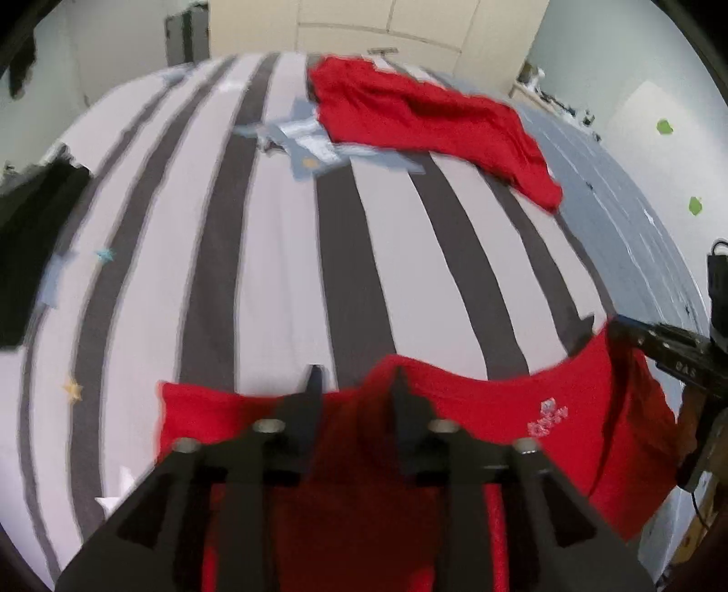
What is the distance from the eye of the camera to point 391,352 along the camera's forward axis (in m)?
0.168

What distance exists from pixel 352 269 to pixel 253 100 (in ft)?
1.060

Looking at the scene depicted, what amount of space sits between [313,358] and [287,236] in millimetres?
94

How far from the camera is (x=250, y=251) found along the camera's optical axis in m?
0.188

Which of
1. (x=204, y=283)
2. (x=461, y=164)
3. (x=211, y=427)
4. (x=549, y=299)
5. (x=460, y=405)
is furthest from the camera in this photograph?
(x=461, y=164)

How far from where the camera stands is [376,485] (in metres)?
0.119

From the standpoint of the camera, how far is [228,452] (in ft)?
0.212

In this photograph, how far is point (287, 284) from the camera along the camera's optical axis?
18.0cm

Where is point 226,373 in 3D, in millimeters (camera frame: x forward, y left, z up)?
(145, 76, -44)

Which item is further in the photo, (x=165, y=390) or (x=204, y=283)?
(x=204, y=283)

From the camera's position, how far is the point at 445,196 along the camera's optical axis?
0.253m

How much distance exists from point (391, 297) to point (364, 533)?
5.82 inches

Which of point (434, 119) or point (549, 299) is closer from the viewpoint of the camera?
point (549, 299)

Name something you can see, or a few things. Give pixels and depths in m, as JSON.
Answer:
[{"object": "striped bedspread", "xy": [282, 283], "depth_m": 0.181}]

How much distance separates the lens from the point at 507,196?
0.278 meters

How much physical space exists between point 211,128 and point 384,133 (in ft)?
0.704

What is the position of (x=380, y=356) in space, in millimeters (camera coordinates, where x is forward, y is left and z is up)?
(166, -14, -36)

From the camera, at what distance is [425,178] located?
26.3 cm
